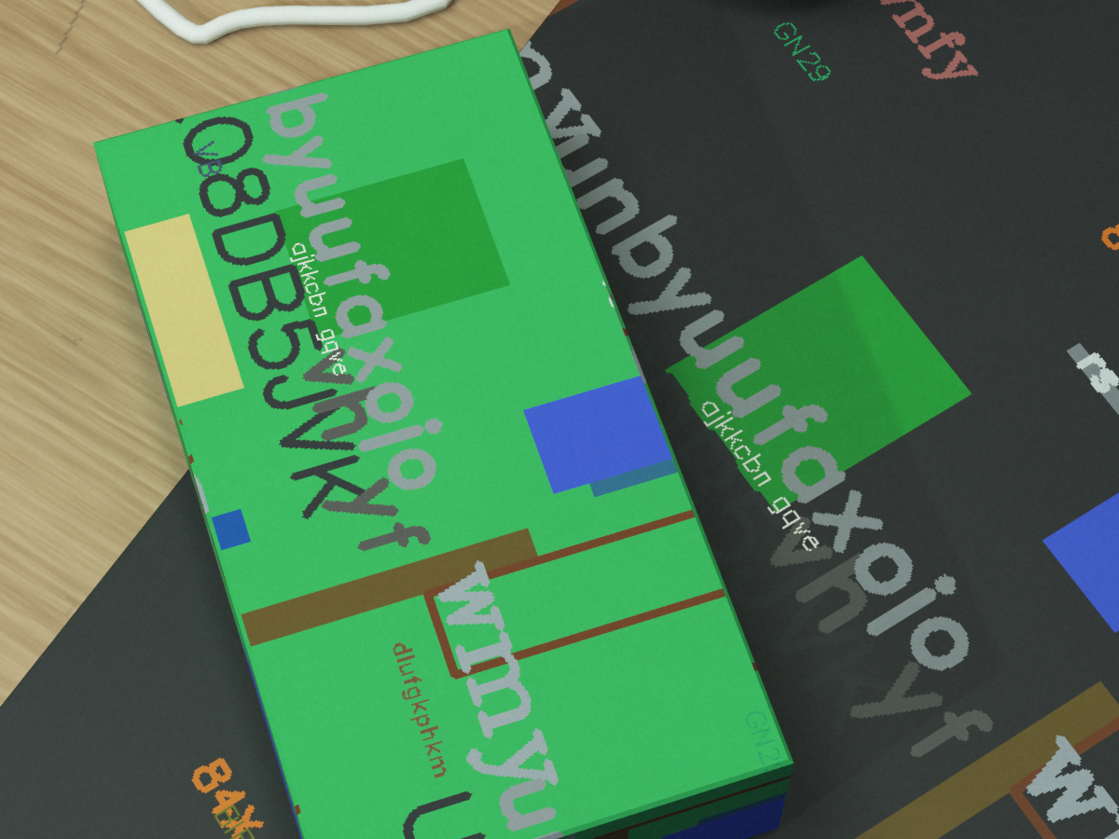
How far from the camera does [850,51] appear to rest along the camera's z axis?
2.100ft

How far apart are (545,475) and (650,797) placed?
0.222 ft

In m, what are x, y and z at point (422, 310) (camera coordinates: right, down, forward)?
(-0.027, -0.022, 0.564)

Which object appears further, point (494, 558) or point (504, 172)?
point (504, 172)

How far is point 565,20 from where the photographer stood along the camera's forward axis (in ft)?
2.111

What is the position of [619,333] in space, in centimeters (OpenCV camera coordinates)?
(1.2, -1.7, 56.2)

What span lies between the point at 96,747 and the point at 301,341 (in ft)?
0.298

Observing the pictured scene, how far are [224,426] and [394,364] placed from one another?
0.036m

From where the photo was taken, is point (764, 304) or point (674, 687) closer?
point (674, 687)

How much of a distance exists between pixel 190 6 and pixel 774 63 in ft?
0.435

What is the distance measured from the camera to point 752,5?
646 millimetres

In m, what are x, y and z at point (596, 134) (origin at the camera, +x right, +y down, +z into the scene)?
(0.008, -0.063, 0.630)

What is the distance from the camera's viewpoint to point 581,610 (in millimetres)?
536

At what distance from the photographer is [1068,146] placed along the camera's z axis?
0.629 m

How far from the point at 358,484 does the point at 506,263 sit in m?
0.056

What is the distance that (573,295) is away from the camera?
566 mm

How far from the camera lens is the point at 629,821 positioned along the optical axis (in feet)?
1.716

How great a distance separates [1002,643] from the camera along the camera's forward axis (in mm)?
578

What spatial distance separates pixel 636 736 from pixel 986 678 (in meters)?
0.087

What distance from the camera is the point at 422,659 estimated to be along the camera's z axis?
1.745ft
